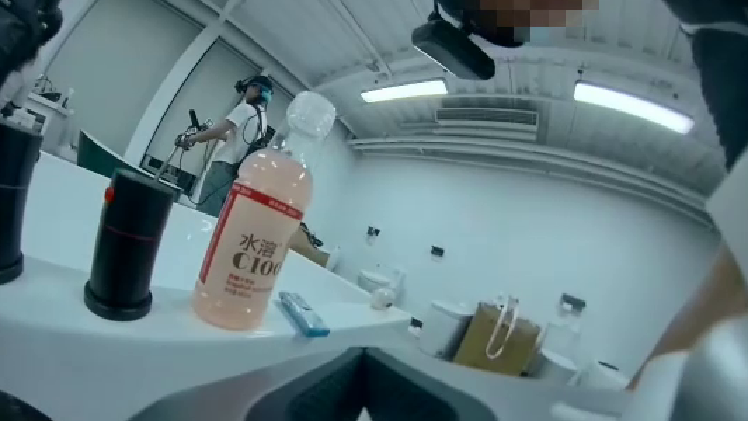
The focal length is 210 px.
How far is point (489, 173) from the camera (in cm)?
248.6
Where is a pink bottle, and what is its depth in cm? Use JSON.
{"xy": [270, 197], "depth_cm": 13.5}
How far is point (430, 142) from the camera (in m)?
2.715
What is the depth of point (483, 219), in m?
2.414
